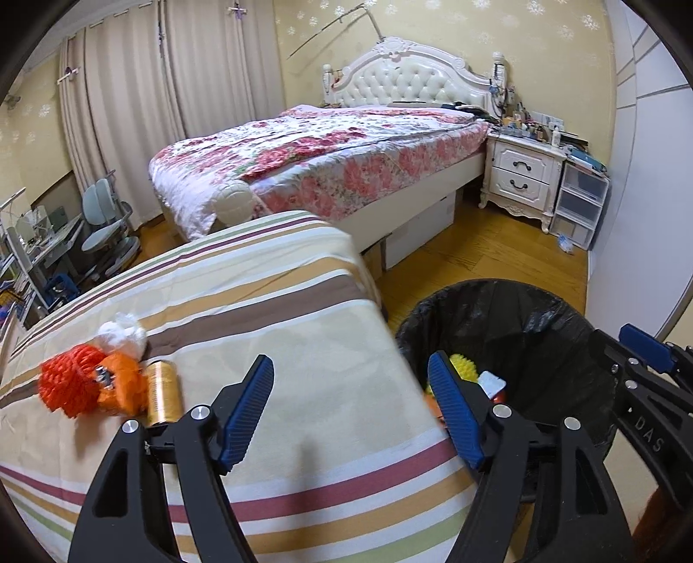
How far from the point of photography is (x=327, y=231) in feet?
0.994

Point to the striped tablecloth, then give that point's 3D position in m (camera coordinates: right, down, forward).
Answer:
(282, 303), at (-0.055, 0.010, 0.211)

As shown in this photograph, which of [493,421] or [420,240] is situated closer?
[493,421]

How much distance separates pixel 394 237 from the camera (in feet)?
3.719

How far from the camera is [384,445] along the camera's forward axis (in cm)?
12.5

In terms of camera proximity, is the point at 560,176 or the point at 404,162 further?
the point at 560,176

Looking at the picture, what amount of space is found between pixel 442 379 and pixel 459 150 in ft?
4.626

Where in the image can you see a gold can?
(163, 392)

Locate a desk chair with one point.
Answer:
(108, 217)

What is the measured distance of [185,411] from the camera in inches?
5.48

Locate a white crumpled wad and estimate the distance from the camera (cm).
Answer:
[124, 336], 15.6 cm

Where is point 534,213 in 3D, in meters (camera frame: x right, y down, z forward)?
(1.204, -0.508, 1.377)

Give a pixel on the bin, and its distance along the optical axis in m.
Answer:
(498, 290), 0.308 m

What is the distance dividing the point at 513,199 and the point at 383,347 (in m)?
1.748

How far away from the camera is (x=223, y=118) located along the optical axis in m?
2.158

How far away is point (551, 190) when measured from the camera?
1.205 metres

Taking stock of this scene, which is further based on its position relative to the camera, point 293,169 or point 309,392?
point 293,169

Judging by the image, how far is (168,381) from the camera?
5.50 inches

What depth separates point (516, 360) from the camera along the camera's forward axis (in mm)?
295

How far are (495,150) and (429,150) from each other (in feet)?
2.488

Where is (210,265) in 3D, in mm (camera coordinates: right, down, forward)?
(-156, -28, 265)

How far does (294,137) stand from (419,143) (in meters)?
0.478
